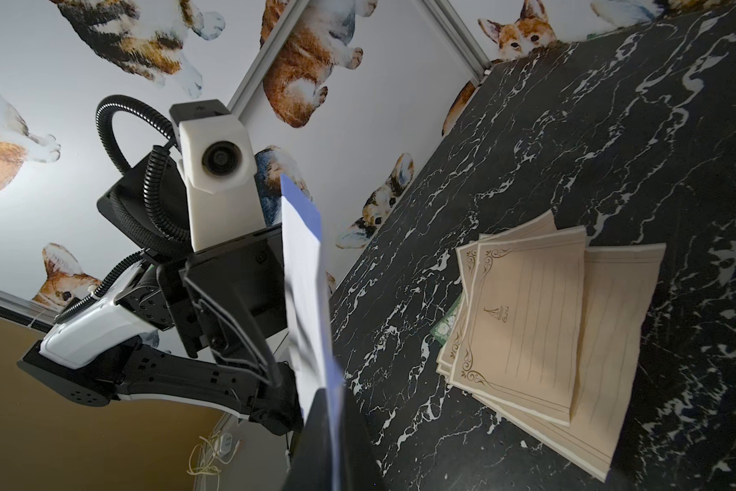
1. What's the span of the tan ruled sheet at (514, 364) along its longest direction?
17.9 centimeters
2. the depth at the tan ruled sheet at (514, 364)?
30.5 centimeters
